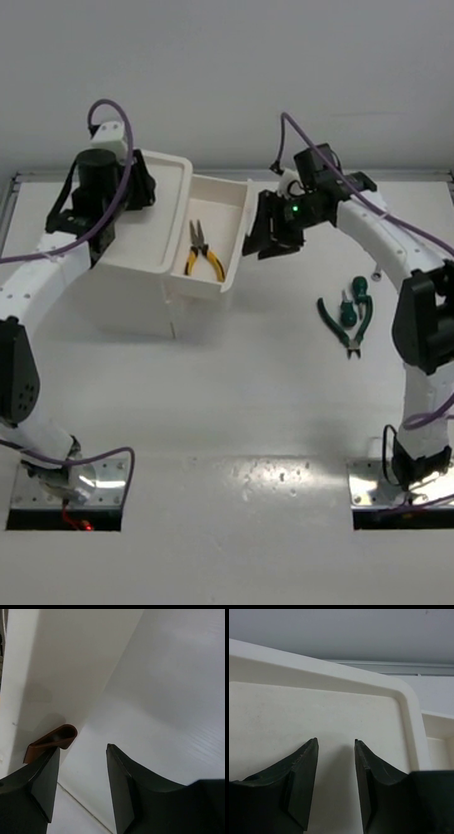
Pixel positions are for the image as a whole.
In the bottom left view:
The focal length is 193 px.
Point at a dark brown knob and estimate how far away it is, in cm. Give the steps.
Pixel: (54, 742)
Edge pixels: (24, 760), (77, 730)
Size in the image = sqrt((77 - 24)**2 + (760 - 730)**2) = 61 px
Physical size ~ 4.3 cm
Distance from the camera = focal length * physical size / size in the image = 193 * 4.3 / 61 = 13.6 cm
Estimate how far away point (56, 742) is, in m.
0.13
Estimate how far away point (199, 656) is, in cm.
21.6
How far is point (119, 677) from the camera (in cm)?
28.8
